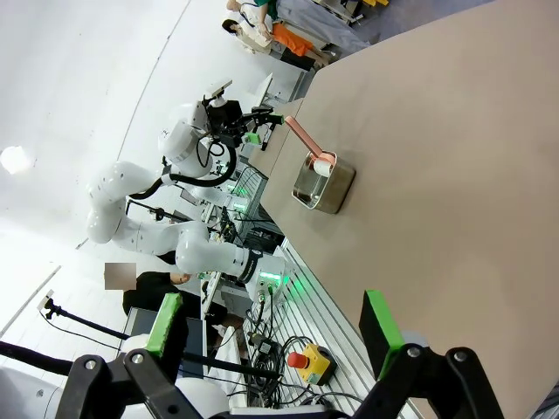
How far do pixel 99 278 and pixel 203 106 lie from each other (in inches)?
128.59

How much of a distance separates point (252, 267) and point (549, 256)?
3.208 ft

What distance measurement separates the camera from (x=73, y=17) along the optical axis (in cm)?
297.8

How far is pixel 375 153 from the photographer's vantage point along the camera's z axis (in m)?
0.592

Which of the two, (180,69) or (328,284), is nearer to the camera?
(328,284)

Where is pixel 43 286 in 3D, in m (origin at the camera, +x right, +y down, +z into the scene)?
(-2.392, 0.731, 2.506)

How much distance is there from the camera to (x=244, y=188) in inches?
104.55

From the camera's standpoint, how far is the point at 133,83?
353.2cm

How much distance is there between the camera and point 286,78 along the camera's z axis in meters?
4.249

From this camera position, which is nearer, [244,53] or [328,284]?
[328,284]

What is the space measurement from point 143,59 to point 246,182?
242.6 centimetres

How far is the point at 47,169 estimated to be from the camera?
346.1 centimetres

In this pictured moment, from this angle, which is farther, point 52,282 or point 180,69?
point 180,69

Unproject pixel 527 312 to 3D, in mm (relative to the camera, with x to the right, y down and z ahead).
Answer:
(234, 92, 223)

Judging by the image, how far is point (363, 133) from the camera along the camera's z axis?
2.165ft

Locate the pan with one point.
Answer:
(323, 185)

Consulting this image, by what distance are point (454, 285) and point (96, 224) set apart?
903 mm

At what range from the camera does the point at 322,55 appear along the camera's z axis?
3.711 meters
